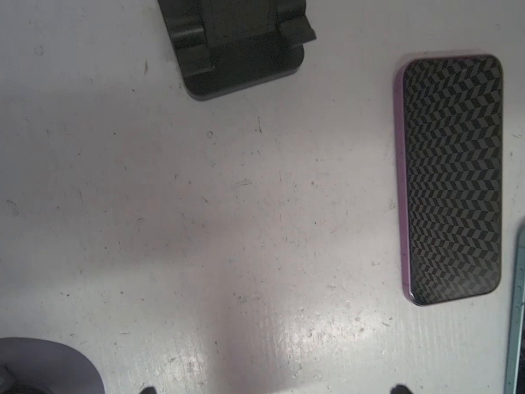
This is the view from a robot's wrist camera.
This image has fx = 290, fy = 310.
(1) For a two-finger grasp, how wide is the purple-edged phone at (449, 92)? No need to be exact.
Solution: approx. 74mm
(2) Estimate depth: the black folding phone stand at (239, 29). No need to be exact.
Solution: approx. 149mm
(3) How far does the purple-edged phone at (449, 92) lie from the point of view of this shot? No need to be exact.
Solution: approx. 192mm
